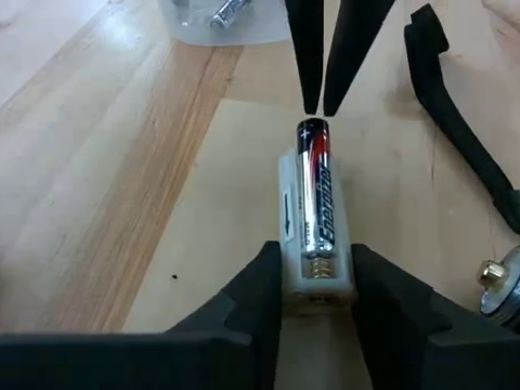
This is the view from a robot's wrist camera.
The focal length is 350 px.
**For alignment with the black strap at <424, 33>, what lateral step should the arm take?
a: left 53 mm b: right 53 mm**
b

**Ignoring left-right and up-down, how far ahead of the fingers along the tool axis is the black strap at <424, 33>?
a: 29 mm b: 78 mm c: 48 mm d: 18 mm**
b

**From the camera's perspective on the wrist, up or down to point at the black strap at <424, 33>?
a: up b: down**
a

